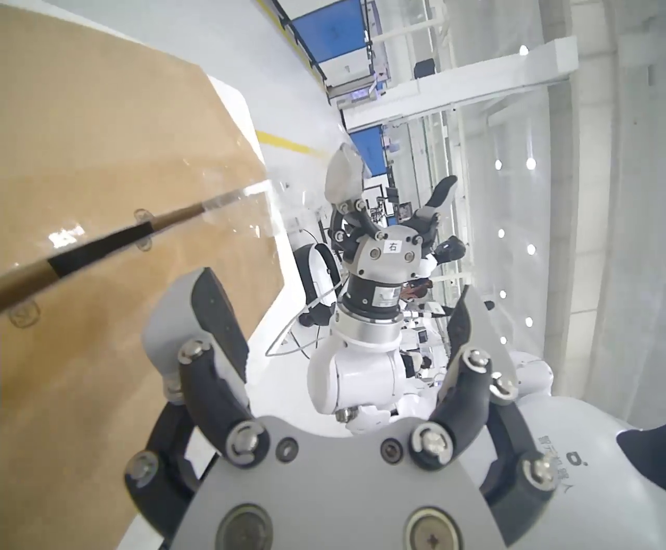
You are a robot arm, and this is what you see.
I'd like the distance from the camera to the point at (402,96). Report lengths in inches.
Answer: 243.6 inches
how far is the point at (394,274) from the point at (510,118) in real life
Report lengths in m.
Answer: 8.937 meters
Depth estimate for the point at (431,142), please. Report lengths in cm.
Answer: 775.5 centimeters
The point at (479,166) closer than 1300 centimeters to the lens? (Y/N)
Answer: Y
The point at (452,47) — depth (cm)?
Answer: 603.0 centimeters
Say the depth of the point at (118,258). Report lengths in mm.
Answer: 119 millimeters
